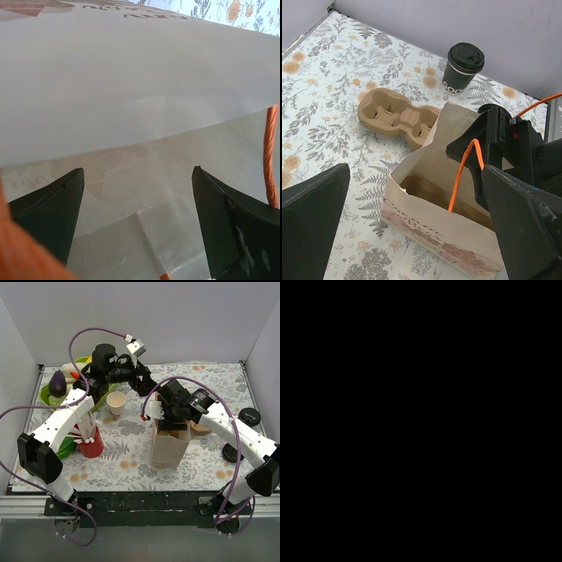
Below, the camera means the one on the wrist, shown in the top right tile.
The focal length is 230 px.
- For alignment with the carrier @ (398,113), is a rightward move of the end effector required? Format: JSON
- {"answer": false}
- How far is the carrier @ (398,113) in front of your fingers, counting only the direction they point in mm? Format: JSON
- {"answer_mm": 308}
